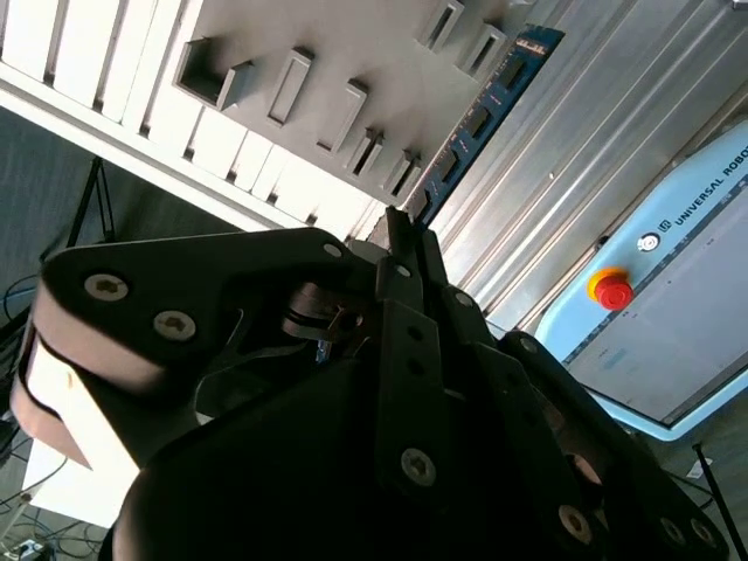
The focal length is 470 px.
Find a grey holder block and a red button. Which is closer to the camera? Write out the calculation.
Grey holder block: at (297, 64), depth ≈ 34.3 cm
Red button: at (614, 292), depth ≈ 39.1 cm
Compare the depths: 34.3 < 39.1
Closer: grey holder block
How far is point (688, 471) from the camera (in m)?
1.806
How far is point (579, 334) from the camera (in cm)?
43.8
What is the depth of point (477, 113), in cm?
15.2
